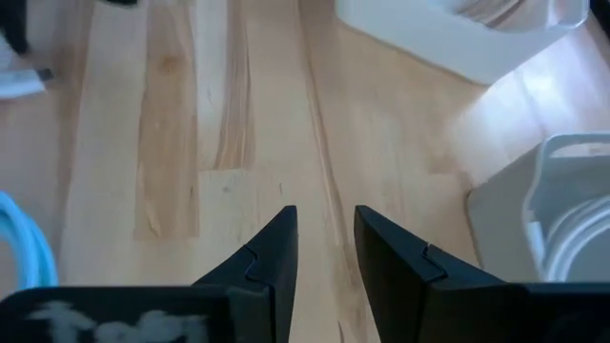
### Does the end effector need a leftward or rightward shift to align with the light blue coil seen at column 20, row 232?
From what I can see, left.

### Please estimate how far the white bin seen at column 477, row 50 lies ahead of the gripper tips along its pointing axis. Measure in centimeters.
Around 19.1 cm forward.

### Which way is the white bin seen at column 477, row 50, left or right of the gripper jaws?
That's right.

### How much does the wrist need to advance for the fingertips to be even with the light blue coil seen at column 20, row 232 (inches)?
Looks like 2.5 in.

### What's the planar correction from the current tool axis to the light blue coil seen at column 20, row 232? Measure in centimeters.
Move the gripper 18.0 cm left and 4.3 cm down.

